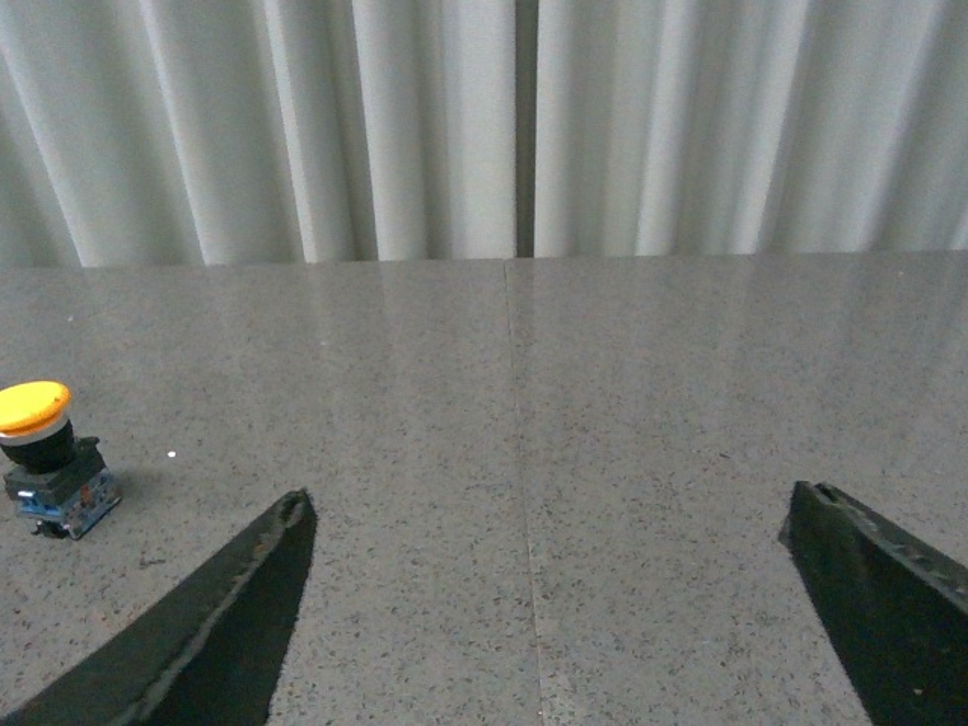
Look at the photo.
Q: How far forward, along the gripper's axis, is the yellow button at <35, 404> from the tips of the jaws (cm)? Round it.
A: It's 17 centimetres.
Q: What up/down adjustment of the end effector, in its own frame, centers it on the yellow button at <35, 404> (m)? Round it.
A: Go 0.09 metres down.
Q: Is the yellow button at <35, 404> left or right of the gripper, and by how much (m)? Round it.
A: I'd say 0.23 metres left.
